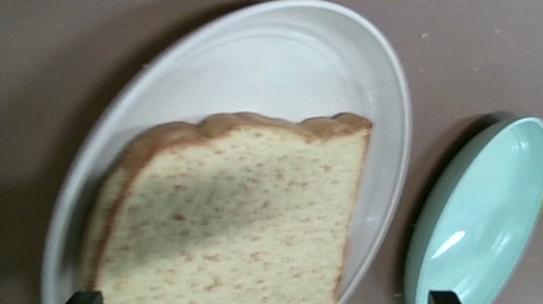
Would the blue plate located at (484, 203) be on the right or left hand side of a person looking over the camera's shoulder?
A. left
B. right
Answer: B
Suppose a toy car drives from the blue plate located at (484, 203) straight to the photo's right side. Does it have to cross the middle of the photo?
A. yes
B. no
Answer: B
